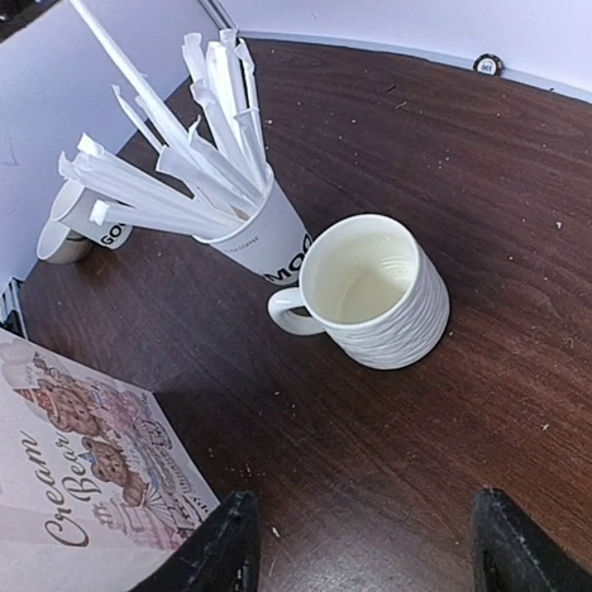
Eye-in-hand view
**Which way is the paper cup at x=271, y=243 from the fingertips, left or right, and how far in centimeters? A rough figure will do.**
Looks like 8cm left.

